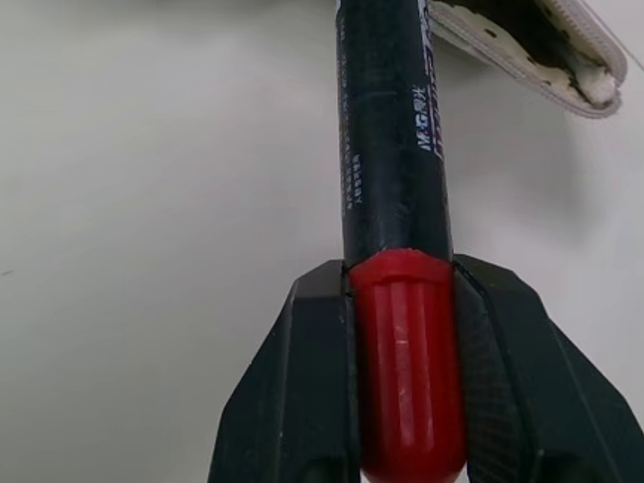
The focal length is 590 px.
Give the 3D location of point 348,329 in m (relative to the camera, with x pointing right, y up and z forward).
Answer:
(0.003, -0.011, 0.073)

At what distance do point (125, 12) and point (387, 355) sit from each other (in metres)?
0.169

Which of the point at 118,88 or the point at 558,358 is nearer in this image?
the point at 558,358

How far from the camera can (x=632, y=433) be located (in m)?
0.060

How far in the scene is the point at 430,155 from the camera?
97 mm

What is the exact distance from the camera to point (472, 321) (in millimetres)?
77

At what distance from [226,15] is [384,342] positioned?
163 mm

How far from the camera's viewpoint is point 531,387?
0.063 metres

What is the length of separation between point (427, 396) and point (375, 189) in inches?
1.33

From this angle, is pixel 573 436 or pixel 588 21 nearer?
pixel 573 436

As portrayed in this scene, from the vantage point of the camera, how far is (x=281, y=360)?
70 mm

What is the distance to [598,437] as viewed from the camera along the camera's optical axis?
2.34 inches

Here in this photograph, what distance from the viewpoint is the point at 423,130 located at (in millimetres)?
98

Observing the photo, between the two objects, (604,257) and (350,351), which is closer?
(350,351)

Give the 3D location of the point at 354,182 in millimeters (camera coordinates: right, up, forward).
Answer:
(5, 10, 96)

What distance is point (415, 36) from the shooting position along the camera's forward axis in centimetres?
10.7

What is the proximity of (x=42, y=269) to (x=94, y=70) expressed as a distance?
0.223 feet

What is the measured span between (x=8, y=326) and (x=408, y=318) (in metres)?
0.114

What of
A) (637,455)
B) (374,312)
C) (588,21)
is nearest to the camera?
(637,455)

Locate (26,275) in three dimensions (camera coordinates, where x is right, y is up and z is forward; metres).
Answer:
(-0.077, -0.009, 0.155)

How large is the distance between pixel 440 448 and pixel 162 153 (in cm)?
13.5

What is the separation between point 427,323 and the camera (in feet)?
0.258

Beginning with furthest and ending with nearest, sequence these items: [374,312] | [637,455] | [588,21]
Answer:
[588,21], [374,312], [637,455]
